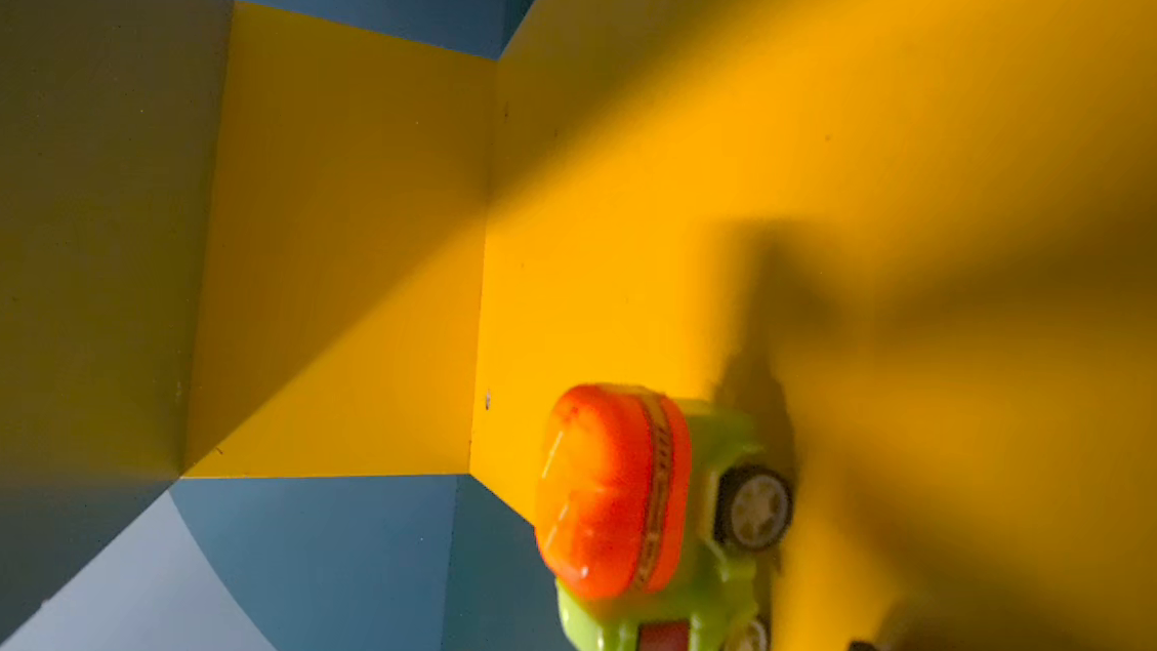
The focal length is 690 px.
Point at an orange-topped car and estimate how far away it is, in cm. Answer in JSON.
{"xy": [661, 505], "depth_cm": 9.9}
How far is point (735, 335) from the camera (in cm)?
13.2
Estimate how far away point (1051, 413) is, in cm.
7.6
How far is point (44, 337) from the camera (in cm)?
13.1
